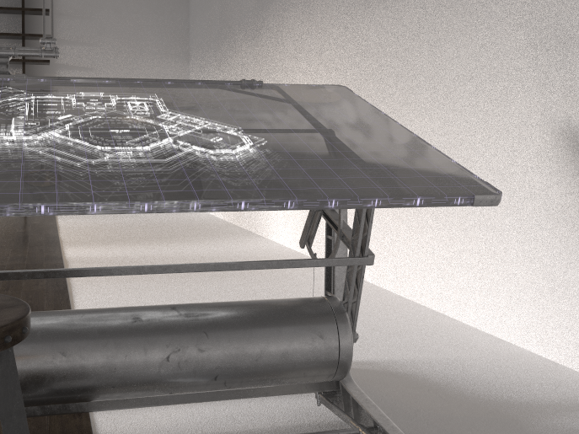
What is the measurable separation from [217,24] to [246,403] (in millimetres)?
5595

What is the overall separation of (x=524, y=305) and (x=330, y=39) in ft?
7.26

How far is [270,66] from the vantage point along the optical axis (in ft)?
18.2

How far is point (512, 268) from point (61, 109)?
1.76m

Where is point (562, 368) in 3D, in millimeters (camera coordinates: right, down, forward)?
(884, 490, 2535)

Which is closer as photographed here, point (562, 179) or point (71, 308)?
point (562, 179)

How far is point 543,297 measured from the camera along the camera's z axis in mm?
2652

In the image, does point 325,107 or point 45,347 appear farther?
point 325,107

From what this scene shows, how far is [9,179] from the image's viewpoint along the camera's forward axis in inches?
53.7

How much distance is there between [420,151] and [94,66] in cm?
706

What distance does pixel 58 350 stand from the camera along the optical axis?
1525 mm

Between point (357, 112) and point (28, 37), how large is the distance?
666 centimetres

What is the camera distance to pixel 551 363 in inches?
102

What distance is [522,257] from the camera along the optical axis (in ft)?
9.03

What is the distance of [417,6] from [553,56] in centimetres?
100

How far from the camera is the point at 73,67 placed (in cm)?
814

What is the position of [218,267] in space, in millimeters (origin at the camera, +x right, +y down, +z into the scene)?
(-154, 109, 1616)

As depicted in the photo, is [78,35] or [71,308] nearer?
[71,308]

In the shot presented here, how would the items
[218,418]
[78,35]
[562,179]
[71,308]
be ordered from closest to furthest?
[218,418] < [562,179] < [71,308] < [78,35]

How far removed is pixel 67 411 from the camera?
1793 mm

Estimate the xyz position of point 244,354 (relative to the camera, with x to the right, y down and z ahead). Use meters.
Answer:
(-0.10, 0.30, 1.65)

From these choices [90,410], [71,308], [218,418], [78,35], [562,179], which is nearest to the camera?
[90,410]

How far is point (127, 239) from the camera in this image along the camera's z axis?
5.57 meters
